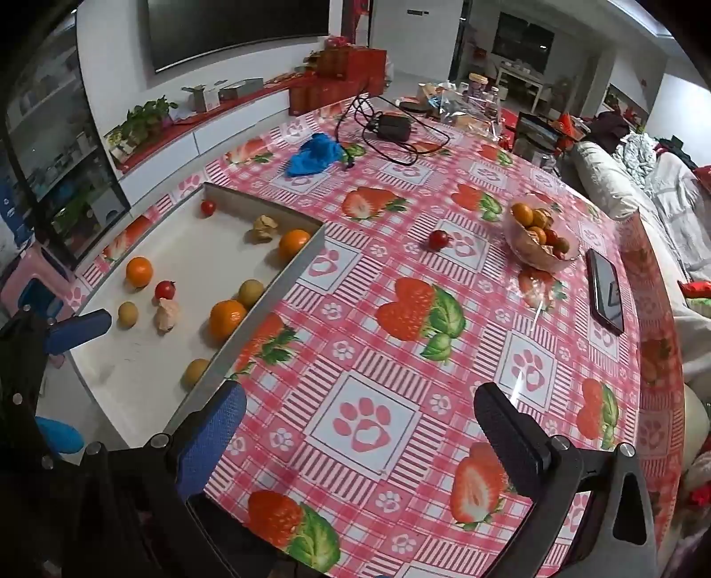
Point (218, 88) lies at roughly 1.267 m from the camera.
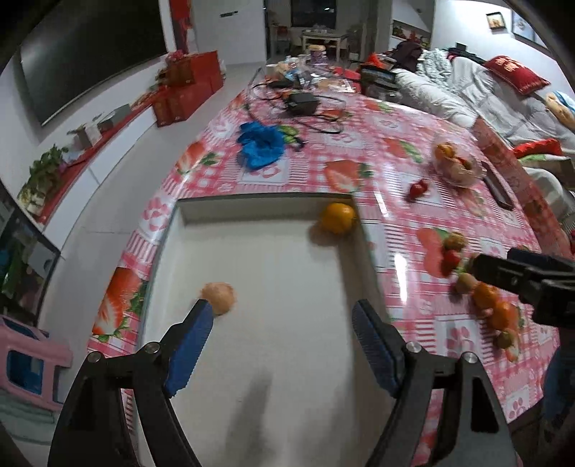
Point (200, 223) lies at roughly 0.256 m from the camera.
